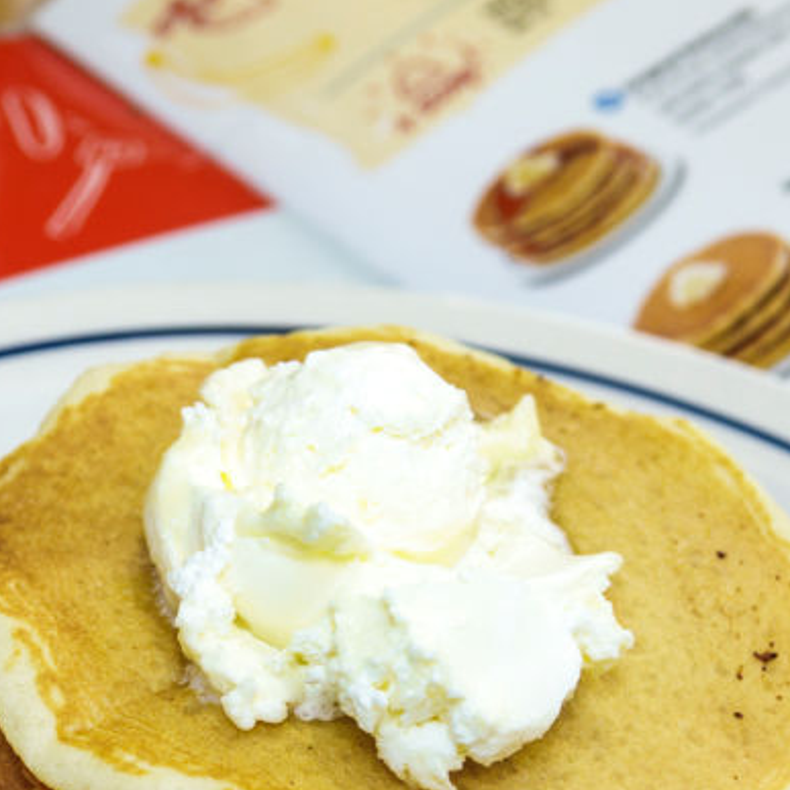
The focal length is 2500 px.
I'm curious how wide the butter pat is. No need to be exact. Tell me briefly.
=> roughly 0.06 meters
